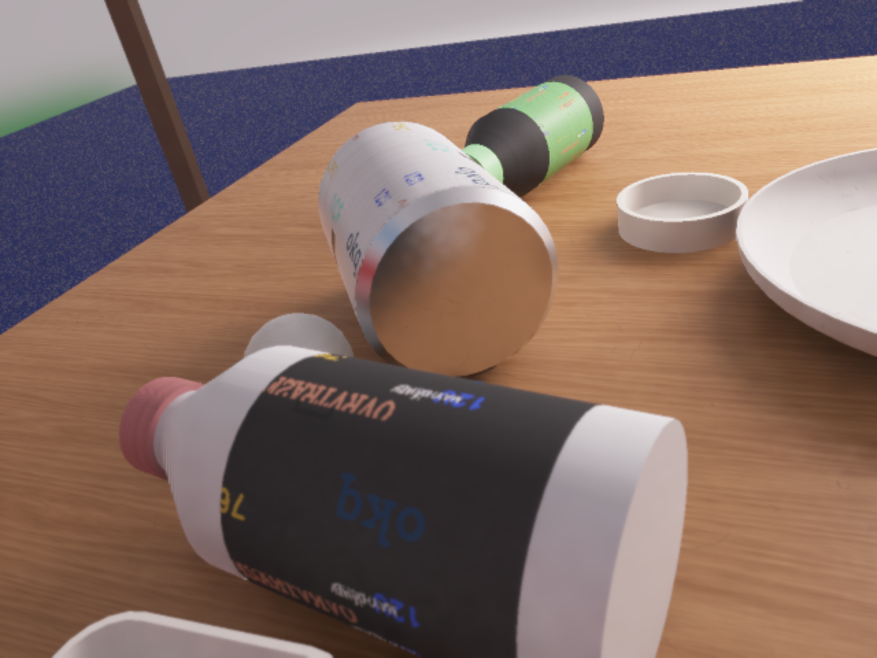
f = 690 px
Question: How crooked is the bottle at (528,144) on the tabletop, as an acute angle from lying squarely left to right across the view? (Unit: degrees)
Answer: 52°

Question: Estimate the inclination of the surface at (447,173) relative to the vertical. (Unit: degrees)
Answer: 79°

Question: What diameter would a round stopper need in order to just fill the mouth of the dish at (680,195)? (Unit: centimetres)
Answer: 5.3 cm

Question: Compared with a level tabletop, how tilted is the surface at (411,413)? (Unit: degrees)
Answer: 5°

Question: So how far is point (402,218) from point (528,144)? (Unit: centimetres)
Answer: 17.4 cm

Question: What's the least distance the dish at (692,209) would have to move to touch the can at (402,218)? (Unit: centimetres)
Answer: 6.4 cm

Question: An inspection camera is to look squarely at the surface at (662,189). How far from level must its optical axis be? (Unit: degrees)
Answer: 1°

